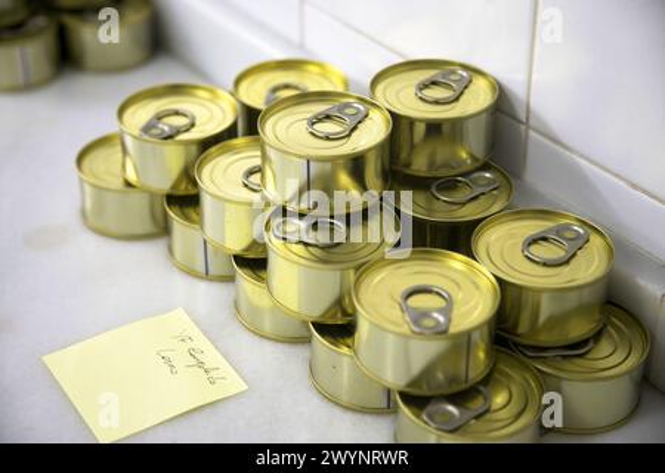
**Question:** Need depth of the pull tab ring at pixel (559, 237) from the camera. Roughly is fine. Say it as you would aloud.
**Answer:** eight hundred twenty-nine millimetres

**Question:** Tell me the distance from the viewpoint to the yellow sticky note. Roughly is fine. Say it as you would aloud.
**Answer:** eight hundred forty-one millimetres

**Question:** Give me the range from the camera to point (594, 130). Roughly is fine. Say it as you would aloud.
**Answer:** eight hundred forty-three millimetres

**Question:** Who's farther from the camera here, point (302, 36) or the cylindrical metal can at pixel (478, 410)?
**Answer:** point (302, 36)

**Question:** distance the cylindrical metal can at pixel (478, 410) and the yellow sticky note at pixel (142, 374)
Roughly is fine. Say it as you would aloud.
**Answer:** one hundred sixty-two millimetres

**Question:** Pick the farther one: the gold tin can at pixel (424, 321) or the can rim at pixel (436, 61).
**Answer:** the can rim

